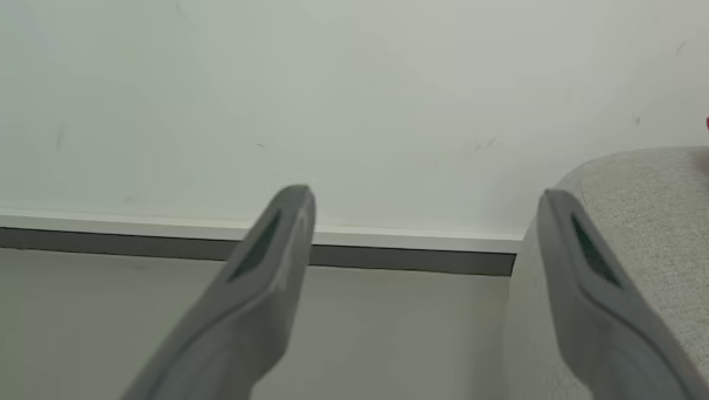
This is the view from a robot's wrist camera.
1. what is distance of point (410,90) to the camera
69.5 cm
2. Tell me the distance from the viewpoint to point (641,364).
6.7 cm
3. Give me the range from the camera to point (298,160).
77.9 cm
4. Tell me which of point (521,336) and point (585,14) is more distant from the lens.
point (585,14)
5. How far is it from point (165,170) over to point (641,364)?
81.6 cm
6. Can you tell me which is farther away, point (165,170) or point (374,25)?
point (165,170)
